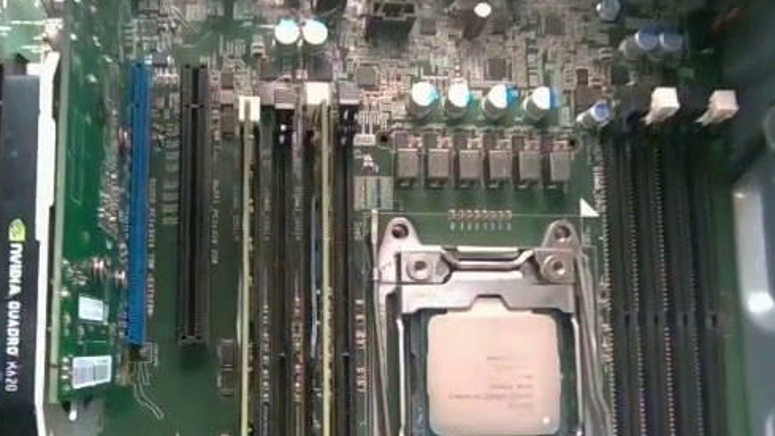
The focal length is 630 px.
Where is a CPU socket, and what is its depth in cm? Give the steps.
Position in the image: (487, 405)
Opposite edges: (369, 376), (600, 369)
Size in the image = sqrt((600 - 369)^2 + (376 - 369)^2) = 231 px
Physical size: about 7.7 cm
Depth = focal length * physical size / size in the image = 630 * 7.7 / 231 = 21.0 cm
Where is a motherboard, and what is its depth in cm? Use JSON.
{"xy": [198, 270], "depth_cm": 19.9}
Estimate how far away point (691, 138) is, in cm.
21.4
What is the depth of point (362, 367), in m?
0.204
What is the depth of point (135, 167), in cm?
19.9
